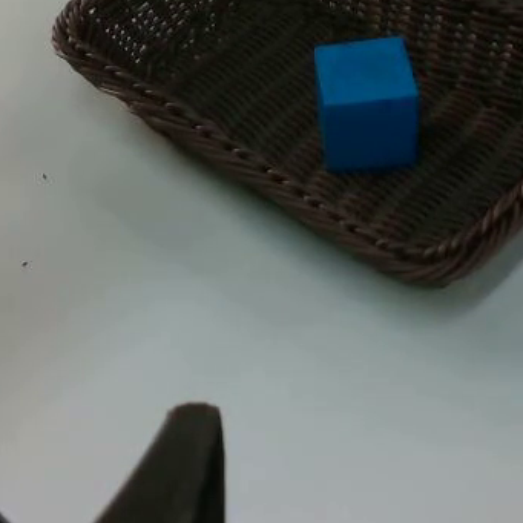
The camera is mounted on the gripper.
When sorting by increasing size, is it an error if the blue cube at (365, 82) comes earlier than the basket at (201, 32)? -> no
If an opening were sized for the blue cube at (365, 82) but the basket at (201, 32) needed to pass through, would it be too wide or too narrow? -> too narrow
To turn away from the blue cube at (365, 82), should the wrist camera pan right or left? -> left
